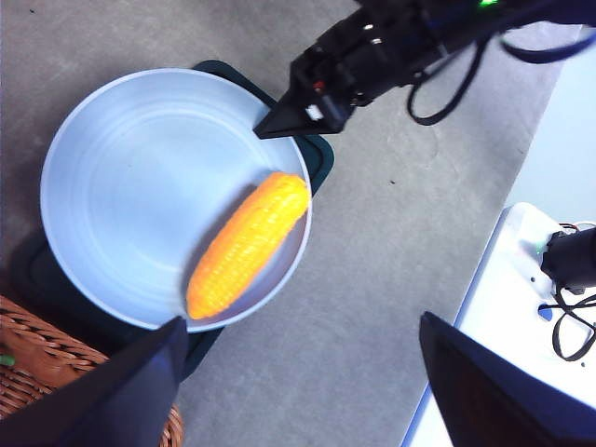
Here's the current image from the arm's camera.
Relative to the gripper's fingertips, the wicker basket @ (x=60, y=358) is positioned 6 inches to the left, 4 inches down and 5 inches forward.
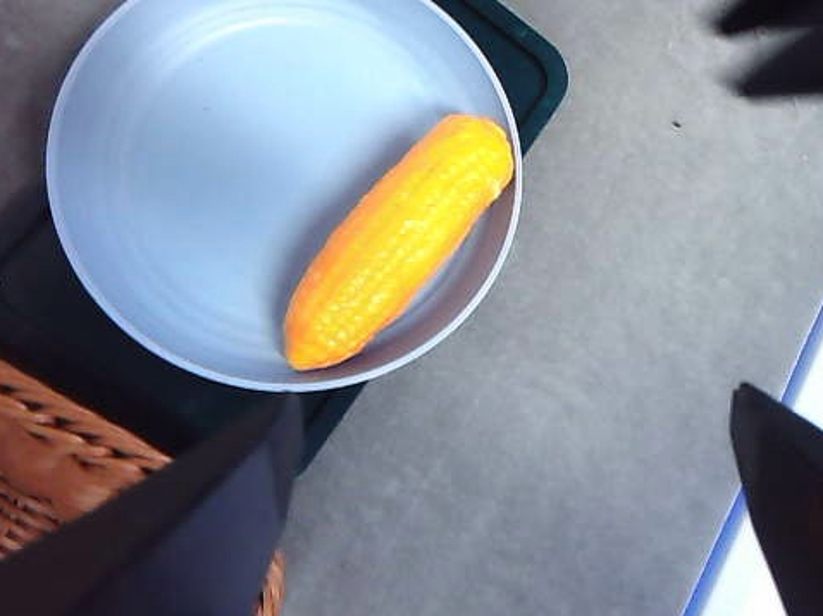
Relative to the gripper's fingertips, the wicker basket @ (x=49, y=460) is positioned 7 inches to the left, 4 inches down and 5 inches forward.
